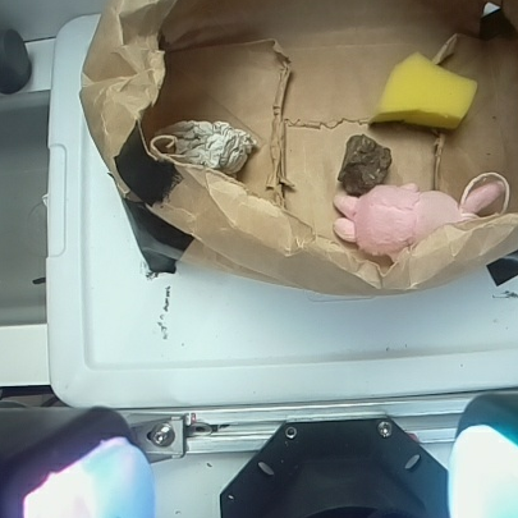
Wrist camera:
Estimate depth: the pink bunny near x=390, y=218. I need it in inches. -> Approximately 9.9 inches.
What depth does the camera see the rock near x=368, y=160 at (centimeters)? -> Approximately 26.2 centimeters.
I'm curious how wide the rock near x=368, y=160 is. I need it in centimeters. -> Approximately 2.9 centimeters.
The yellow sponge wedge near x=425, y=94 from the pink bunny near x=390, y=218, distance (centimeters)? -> Approximately 8.3 centimeters.
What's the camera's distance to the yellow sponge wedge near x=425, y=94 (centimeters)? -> Approximately 25.8 centimeters.
